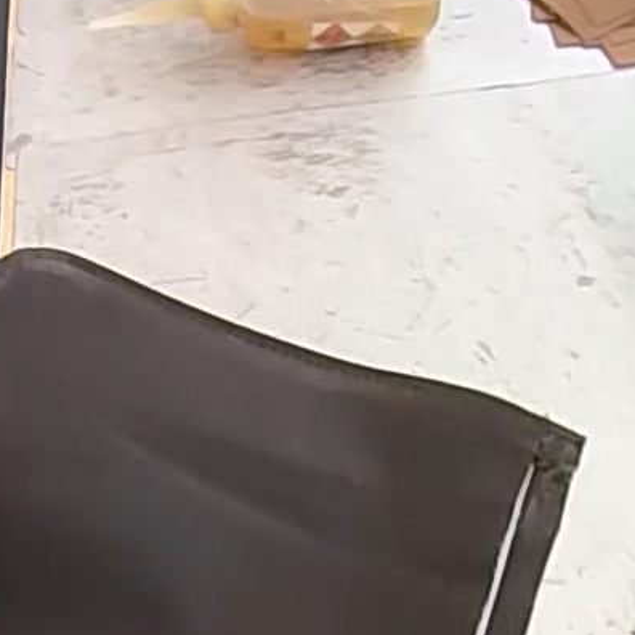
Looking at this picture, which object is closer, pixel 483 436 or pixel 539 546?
pixel 539 546

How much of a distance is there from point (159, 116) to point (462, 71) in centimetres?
16.0

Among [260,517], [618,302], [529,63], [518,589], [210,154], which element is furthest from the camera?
[529,63]

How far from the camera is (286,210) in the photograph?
0.43 metres

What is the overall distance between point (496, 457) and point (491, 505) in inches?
0.47

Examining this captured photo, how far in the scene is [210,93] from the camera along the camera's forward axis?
1.612 ft

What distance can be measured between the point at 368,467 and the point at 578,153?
0.956 feet

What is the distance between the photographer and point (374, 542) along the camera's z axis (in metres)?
0.20

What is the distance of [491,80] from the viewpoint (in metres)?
0.50

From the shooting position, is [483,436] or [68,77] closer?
[483,436]

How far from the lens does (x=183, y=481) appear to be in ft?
0.69

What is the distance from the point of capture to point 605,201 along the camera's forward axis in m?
0.44

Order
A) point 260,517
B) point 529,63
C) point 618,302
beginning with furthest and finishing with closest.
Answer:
point 529,63
point 618,302
point 260,517

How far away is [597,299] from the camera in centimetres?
40.2

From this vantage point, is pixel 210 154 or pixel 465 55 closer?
pixel 210 154

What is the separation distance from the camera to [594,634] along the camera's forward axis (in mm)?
308

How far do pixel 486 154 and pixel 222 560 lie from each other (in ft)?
1.00

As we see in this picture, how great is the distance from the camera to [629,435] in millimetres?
358

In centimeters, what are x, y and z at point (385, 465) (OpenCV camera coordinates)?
(1.5, 3.4, 21.3)

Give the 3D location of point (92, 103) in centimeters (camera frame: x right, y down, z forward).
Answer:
(-11.8, -11.1, 48.7)

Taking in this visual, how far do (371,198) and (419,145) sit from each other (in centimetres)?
4.4

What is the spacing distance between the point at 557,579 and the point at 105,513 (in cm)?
17.8

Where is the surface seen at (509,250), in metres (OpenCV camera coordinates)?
(0.083, -0.028, 0.421)
